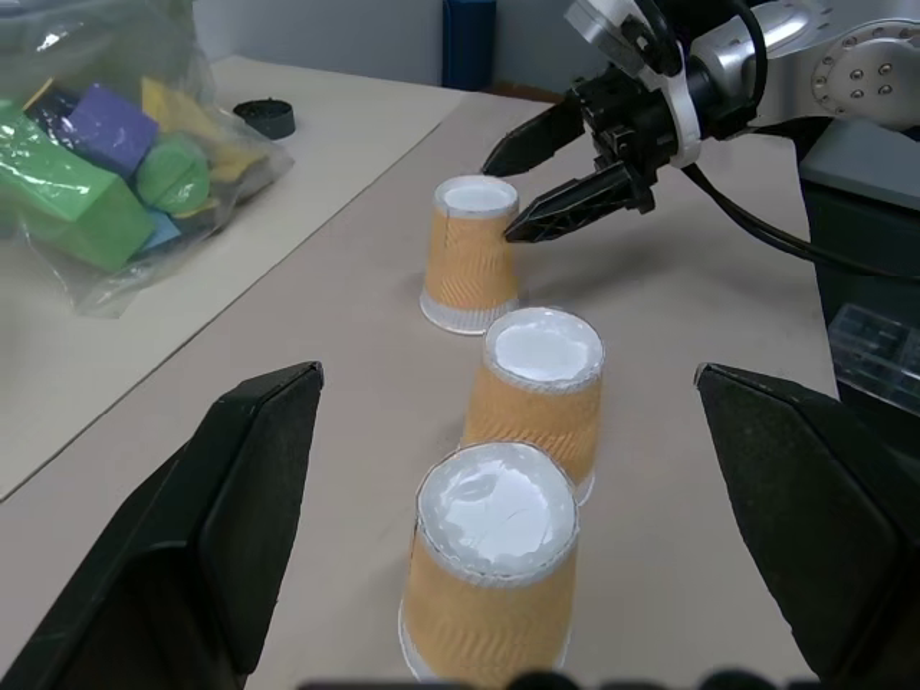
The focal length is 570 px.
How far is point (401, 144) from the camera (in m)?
0.596
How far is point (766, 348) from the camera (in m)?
0.356
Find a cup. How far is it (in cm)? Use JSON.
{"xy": [490, 585], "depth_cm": 16.4}
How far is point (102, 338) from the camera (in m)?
0.353
